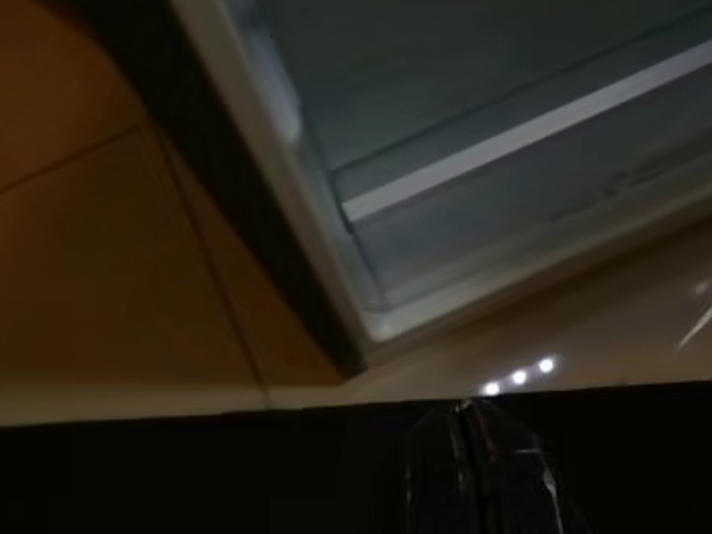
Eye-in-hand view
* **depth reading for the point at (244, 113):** 13.5 inches
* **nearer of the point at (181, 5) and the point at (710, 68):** The point at (181, 5)
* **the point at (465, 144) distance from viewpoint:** 17.3 inches
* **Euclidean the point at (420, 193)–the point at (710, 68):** 6.4 inches
